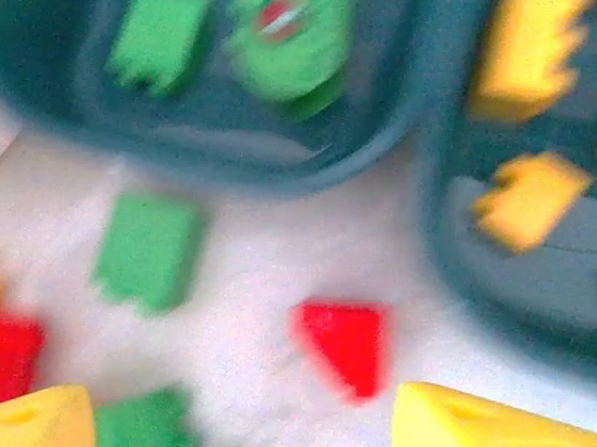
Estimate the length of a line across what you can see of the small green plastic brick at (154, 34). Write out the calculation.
Actual span ≈ 3.5 cm
Endpoints: (123, 25), (201, 50)
Span in pixels = √((201 - 123)² + (50 - 25)²) = 82 px
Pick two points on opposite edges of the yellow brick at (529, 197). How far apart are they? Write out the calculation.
Actual span ≈ 2.7 cm
Endpoints: (497, 171), (558, 221)
Span in pixels = √((558 - 497)² + (221 - 171)²) = 79 px
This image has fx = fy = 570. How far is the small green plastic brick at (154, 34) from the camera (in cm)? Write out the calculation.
Distance = focal length × actual span / span in pixels = 570 × 3.5 / 82 = 24.3 cm
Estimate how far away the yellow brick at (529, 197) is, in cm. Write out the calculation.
Distance = focal length × actual span / span in pixels = 570 × 2.7 / 79 = 19.5 cm
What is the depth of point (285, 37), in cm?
21.5
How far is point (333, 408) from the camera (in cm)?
22.4
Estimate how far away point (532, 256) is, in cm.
21.4
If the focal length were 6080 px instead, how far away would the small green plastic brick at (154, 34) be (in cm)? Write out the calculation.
Distance = focal length × actual span / span in pixels = 6080 × 3.5 / 82 = 259.5 cm
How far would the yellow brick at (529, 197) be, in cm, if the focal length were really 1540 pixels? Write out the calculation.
Distance = focal length × actual span / span in pixels = 1540 × 2.7 / 79 = 52.6 cm
